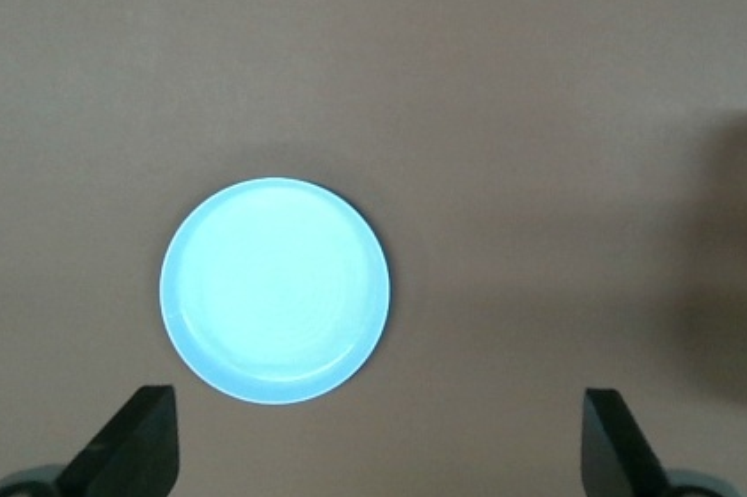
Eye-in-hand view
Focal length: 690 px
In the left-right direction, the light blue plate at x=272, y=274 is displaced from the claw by 12 cm left.
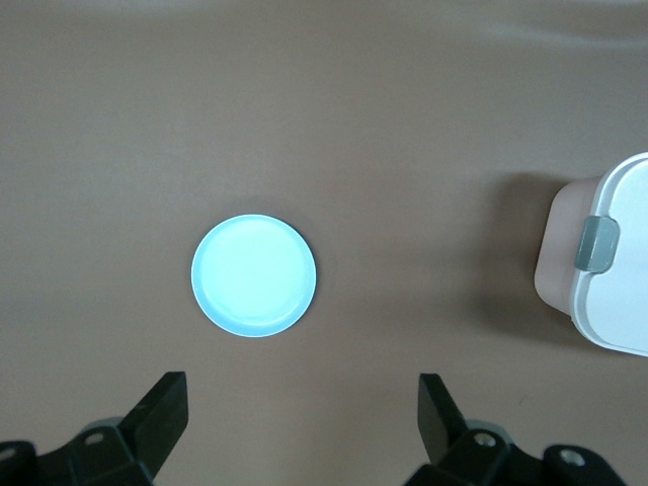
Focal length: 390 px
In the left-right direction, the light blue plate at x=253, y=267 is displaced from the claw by 10 cm left.
